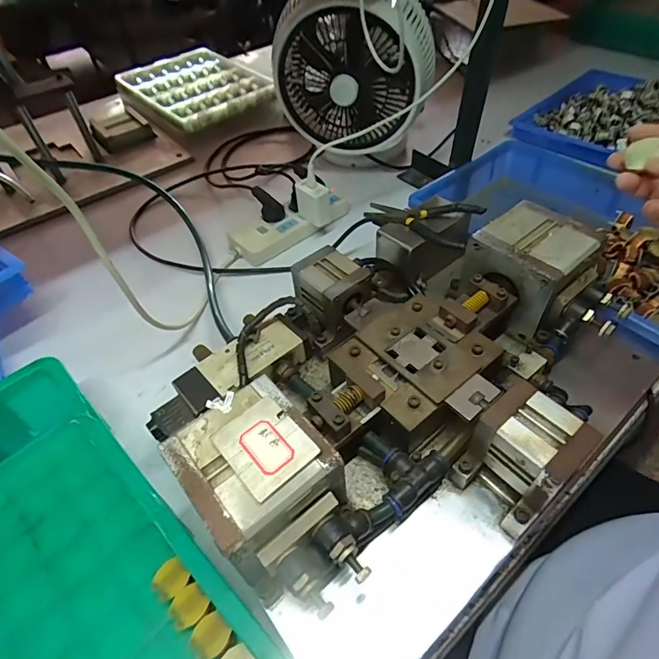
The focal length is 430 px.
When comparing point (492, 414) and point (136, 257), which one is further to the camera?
point (136, 257)

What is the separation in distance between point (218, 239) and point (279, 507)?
50.3 cm

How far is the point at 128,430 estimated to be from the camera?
0.458 m

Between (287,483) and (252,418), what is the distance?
0.052 metres

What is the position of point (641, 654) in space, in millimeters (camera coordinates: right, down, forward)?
(135, 141, 188)

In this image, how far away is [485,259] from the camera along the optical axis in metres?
0.418

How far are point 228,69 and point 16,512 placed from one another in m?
0.985

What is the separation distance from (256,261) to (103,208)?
0.418 meters

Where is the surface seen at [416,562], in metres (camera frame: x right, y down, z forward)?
(0.098, 0.260, 0.484)

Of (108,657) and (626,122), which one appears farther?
(626,122)

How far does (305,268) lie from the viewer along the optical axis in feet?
1.421

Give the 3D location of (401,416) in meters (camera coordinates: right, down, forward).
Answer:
(0.057, 0.069, 0.343)

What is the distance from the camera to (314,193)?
60.5cm

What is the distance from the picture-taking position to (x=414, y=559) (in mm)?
484

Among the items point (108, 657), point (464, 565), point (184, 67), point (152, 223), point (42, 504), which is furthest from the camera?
point (184, 67)

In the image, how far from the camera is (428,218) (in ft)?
1.591

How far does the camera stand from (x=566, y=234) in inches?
16.44

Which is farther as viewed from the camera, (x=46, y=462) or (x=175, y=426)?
(x=46, y=462)

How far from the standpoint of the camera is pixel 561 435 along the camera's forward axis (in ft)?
0.980

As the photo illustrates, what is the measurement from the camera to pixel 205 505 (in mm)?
267

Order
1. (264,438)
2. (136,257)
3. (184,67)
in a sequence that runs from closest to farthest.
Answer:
(264,438) < (136,257) < (184,67)

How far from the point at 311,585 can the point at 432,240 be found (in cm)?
34.1

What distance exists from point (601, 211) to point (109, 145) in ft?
2.909
